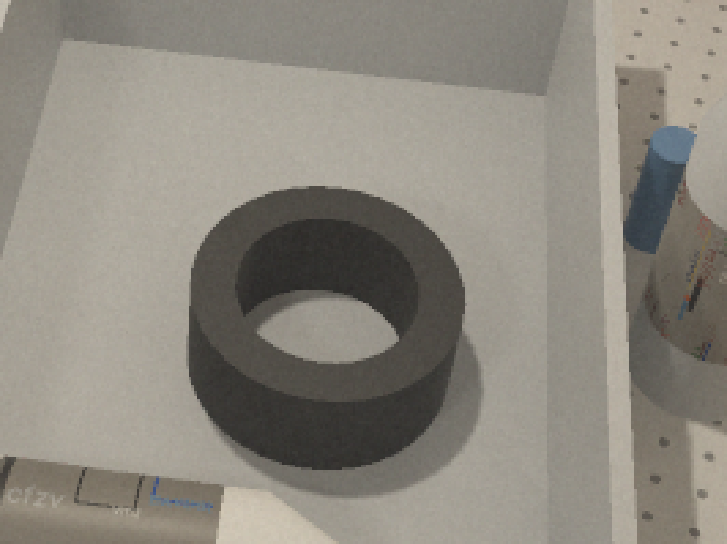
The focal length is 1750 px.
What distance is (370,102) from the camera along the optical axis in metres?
0.866

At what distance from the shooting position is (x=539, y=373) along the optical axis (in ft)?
2.527

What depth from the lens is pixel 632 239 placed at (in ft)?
2.698

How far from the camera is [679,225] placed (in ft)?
2.315

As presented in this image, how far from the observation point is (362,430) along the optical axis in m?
0.708

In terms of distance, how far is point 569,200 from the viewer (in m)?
0.758
